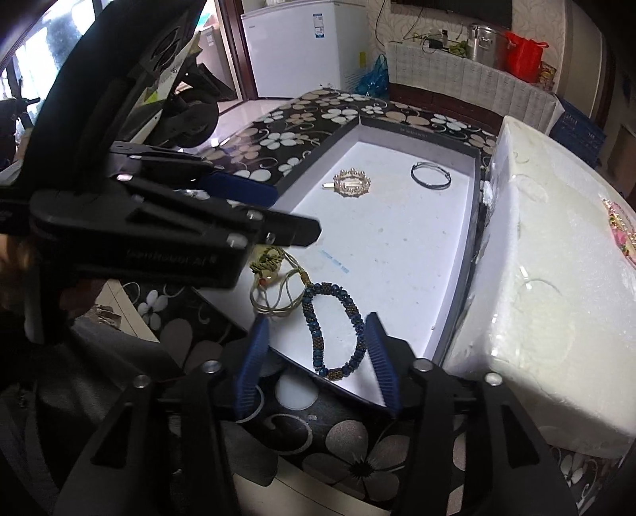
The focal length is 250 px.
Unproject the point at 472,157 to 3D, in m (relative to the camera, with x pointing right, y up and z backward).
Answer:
(0.195, 0.128, -0.235)

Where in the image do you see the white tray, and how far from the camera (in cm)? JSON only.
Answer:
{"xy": [397, 245], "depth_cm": 20.4}

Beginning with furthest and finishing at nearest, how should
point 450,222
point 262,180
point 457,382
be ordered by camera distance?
1. point 262,180
2. point 450,222
3. point 457,382

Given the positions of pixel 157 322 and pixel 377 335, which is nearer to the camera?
pixel 377 335

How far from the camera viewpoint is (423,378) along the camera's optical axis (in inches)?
2.61

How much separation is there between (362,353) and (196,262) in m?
0.126

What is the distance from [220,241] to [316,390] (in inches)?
4.90

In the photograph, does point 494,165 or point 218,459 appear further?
point 494,165

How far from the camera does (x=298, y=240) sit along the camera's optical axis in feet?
0.438

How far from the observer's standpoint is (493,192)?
0.164m

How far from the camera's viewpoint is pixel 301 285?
0.191 m

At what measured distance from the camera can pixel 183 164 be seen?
0.128 meters

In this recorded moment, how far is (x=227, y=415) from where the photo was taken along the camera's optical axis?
0.187 feet

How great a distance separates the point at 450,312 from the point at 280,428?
0.135m

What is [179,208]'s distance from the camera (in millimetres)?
76

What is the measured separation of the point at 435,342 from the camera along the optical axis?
14.8cm

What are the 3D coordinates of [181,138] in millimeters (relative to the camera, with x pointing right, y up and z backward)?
(-745, 690, -1108)

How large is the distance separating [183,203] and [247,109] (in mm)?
2079
